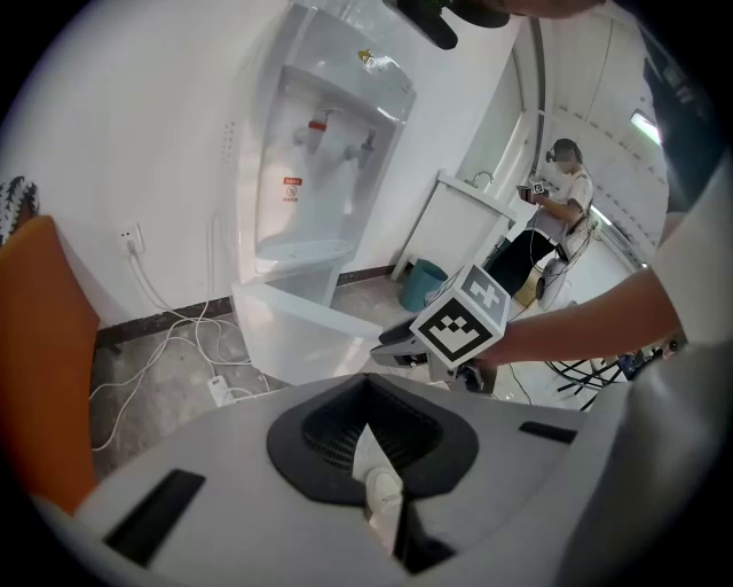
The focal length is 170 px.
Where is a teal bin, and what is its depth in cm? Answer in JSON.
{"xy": [427, 281], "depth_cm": 93.9}
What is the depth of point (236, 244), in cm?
23.5
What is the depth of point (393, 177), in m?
0.720
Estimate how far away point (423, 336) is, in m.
0.172
